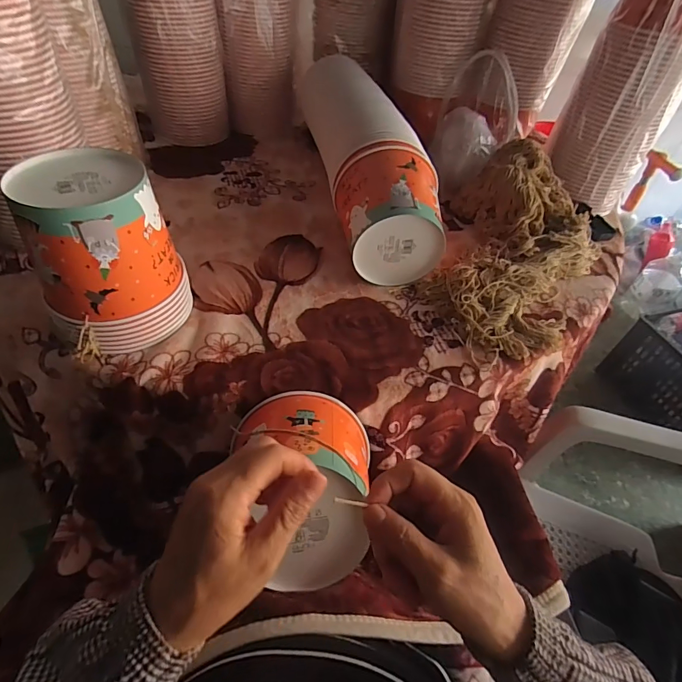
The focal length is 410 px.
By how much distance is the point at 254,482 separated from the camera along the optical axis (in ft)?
0.777

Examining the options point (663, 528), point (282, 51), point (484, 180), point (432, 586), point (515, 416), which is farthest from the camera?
point (663, 528)

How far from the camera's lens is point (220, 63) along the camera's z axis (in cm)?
83.4

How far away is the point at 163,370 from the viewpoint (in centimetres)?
48.8

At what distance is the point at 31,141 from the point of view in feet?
1.716

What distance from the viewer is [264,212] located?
2.449ft

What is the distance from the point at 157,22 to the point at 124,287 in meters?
0.591

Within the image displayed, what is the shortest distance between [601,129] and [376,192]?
467 mm

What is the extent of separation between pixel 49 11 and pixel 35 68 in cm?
10.3

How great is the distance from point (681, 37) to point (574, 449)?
112.6 cm

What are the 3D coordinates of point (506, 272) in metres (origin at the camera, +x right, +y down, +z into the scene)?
(0.249, -0.104, 0.623)

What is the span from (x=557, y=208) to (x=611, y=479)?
99.0 centimetres

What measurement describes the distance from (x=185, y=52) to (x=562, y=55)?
71.4 cm

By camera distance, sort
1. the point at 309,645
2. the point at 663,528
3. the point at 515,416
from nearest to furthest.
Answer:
the point at 309,645 < the point at 515,416 < the point at 663,528

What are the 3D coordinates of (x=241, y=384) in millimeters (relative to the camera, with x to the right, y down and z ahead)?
(-117, 51, 484)

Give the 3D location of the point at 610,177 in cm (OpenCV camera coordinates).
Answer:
(49.8, -30.2, 76.3)

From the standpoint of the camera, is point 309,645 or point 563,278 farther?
point 563,278

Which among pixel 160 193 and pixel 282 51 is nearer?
pixel 160 193

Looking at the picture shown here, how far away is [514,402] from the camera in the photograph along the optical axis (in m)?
0.638

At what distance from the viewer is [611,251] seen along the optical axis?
0.747 m

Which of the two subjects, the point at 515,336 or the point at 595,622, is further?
the point at 595,622

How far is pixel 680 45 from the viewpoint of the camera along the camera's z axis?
60.8 centimetres

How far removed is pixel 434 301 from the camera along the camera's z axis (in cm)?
60.4
